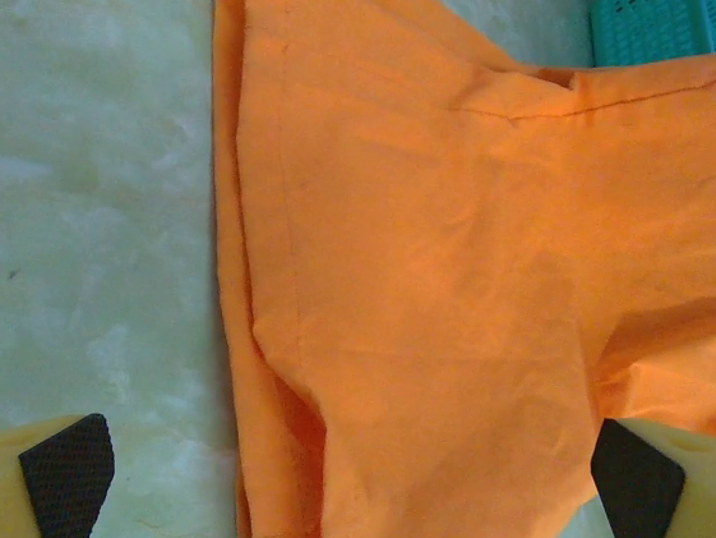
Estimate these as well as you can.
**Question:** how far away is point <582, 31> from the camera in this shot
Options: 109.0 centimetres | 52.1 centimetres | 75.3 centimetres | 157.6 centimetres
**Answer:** 52.1 centimetres

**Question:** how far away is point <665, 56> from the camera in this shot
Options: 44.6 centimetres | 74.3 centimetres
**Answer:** 44.6 centimetres

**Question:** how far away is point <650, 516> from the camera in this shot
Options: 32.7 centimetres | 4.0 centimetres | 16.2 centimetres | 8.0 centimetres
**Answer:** 8.0 centimetres

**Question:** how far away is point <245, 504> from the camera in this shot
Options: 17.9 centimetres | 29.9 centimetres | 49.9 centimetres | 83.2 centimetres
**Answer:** 17.9 centimetres

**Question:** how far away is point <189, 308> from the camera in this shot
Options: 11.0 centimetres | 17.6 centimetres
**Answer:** 17.6 centimetres

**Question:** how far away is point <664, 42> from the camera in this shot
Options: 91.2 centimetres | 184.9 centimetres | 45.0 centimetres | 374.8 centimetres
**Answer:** 45.0 centimetres

